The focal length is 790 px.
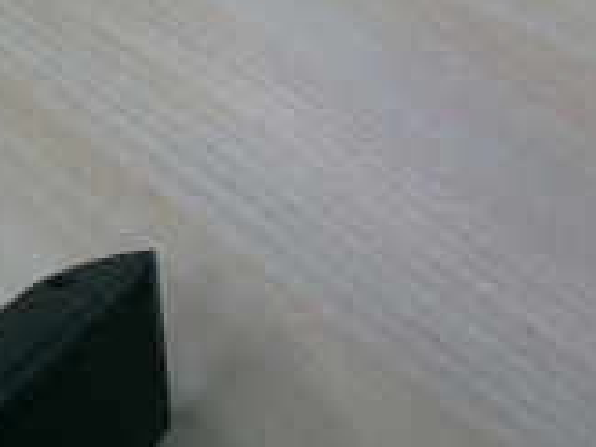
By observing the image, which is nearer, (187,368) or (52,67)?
(187,368)

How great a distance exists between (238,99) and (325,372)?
1.81 inches

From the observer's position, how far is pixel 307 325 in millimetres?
108

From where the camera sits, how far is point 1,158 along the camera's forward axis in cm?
12.9

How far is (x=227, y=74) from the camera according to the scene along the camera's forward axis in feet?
0.42

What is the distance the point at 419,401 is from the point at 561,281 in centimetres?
2.5

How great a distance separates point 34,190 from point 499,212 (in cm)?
6.8

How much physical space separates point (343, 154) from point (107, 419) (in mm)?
57

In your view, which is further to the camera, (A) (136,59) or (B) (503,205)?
(A) (136,59)

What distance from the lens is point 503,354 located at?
101 millimetres

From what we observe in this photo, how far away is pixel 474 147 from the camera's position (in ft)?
0.38

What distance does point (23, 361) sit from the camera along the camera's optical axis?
0.213 feet

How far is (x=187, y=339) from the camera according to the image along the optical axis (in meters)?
0.11

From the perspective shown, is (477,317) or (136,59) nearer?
(477,317)

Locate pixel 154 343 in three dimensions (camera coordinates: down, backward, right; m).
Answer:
(0.012, -0.086, -0.014)

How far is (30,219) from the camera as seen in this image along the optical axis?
0.12 meters

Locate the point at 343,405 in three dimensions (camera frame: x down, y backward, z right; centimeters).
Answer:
(2.3, -10.2, 0.6)

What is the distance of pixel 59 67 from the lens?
0.14 m

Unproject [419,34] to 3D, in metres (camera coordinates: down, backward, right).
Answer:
(-0.030, -0.126, 0.020)

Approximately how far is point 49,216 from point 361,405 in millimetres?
54
